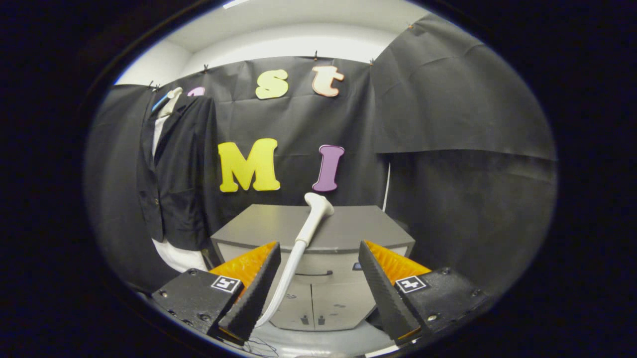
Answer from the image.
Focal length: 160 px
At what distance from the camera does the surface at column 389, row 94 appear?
About 59.1 cm
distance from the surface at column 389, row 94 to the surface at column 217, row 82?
About 107.5 cm
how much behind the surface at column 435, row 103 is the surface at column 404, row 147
About 21.4 cm
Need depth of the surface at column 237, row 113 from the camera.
About 73.6 cm
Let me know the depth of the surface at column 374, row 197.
About 87.4 cm
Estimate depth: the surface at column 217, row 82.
About 67.5 cm
